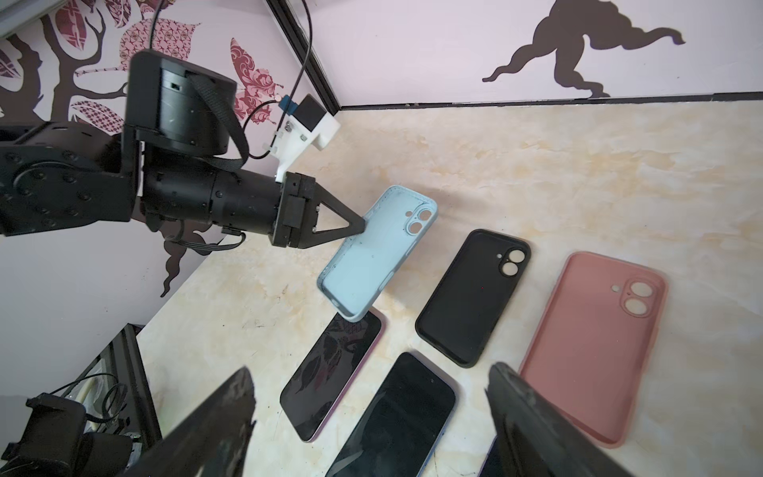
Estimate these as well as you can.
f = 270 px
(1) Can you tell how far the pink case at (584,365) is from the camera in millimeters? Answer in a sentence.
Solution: The pink case at (584,365) is at a depth of 230mm.
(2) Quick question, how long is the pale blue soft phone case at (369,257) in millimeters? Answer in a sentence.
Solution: The overall length of the pale blue soft phone case at (369,257) works out to 151mm.
